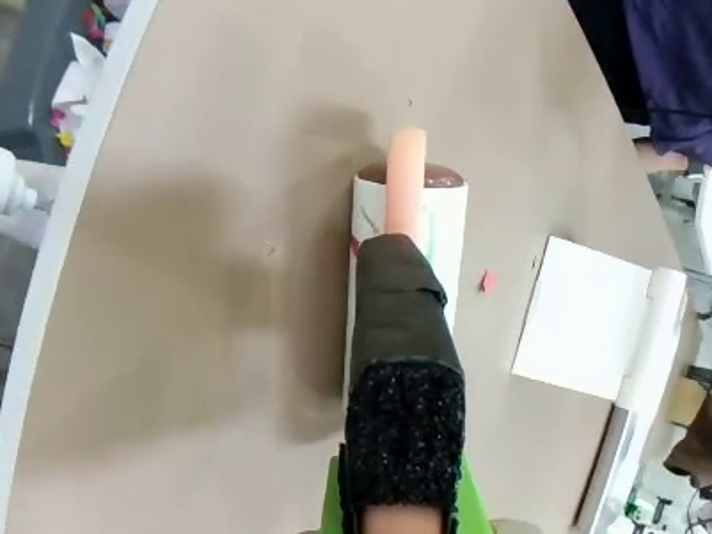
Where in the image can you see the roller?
[414, 219]

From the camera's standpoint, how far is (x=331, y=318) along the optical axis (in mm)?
261

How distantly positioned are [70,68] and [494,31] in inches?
16.17

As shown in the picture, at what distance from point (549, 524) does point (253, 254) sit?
1.966 ft

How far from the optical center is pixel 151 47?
169mm

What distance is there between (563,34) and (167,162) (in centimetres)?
31.3

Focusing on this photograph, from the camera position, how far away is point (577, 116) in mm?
443

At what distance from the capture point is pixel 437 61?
0.927ft

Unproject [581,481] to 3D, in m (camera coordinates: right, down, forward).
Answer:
(0.289, 0.271, 0.751)

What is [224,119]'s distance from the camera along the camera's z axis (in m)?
0.196

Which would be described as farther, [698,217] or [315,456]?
[698,217]

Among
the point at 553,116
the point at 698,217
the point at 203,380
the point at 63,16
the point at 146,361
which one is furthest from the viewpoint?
the point at 698,217

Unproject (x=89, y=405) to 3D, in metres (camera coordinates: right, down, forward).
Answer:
(-0.079, 0.040, 0.176)

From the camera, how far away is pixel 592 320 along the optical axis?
1.452ft

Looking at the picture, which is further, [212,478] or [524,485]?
[524,485]

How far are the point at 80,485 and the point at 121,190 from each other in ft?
0.294

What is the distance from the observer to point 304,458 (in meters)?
0.265

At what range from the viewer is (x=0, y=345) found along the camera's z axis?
835 mm
